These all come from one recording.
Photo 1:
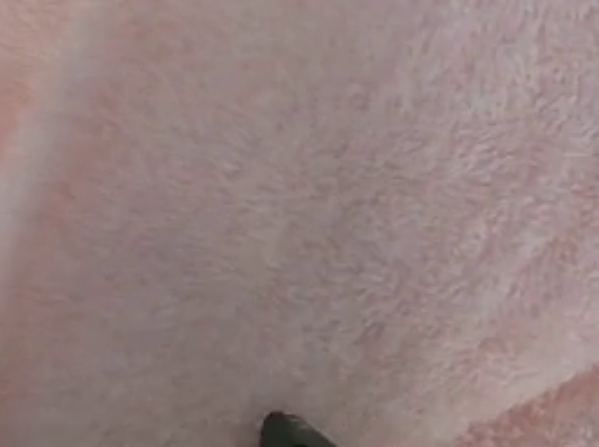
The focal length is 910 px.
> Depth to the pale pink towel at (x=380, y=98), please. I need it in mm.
153 mm
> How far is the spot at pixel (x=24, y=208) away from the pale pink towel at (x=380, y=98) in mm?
61 mm
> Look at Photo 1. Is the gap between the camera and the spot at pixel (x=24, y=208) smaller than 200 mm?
yep
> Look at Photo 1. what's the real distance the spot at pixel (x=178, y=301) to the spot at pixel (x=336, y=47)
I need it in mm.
49 mm
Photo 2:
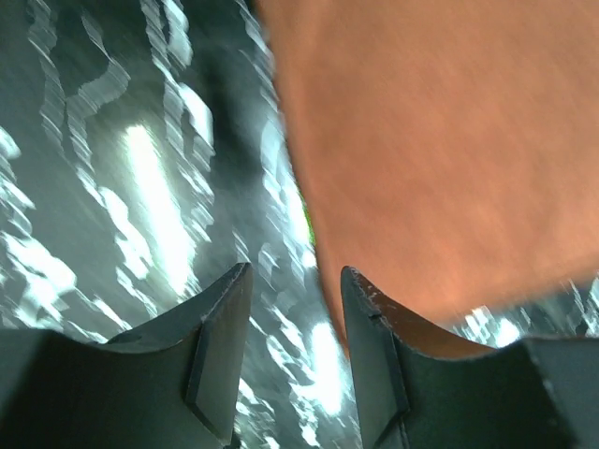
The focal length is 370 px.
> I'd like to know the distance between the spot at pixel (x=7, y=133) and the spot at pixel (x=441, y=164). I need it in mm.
249 mm
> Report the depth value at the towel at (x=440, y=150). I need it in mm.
238 mm
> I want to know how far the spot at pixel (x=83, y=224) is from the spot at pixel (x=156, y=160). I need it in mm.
57 mm
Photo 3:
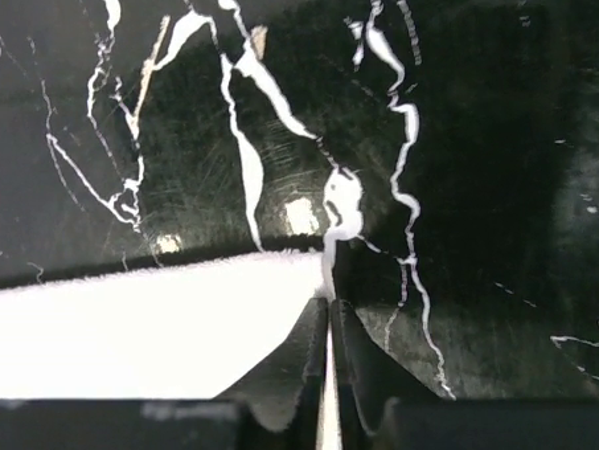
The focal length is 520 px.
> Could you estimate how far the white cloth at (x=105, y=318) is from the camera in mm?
188 mm
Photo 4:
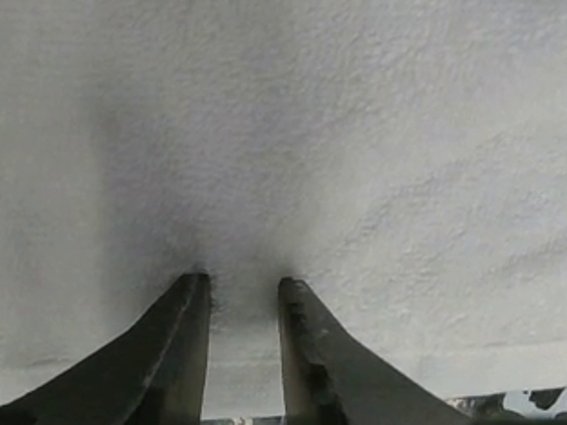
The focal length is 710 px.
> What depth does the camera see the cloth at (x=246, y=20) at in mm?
126 mm
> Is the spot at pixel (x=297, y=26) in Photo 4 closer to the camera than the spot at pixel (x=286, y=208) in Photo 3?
yep
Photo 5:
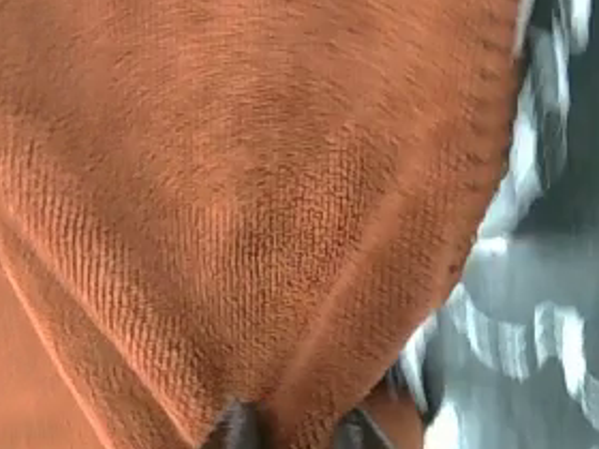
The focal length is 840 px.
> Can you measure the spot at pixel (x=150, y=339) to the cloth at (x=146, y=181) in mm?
28 mm
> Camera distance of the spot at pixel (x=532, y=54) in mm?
146 mm
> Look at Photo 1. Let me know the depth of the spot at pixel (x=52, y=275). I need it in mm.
147 mm
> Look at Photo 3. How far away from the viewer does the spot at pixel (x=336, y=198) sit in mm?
146 mm
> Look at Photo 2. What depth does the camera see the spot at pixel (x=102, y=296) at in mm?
228 mm
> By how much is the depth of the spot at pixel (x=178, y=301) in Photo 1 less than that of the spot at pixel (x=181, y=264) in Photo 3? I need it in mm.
23 mm
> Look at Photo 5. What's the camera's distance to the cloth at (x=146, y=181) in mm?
151 mm
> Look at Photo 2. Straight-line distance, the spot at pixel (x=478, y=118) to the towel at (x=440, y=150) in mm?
32 mm
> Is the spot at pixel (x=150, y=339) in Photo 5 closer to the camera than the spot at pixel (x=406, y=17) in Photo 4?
nope
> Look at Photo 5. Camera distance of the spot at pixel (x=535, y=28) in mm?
144 mm
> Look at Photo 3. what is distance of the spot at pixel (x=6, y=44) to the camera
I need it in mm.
166 mm
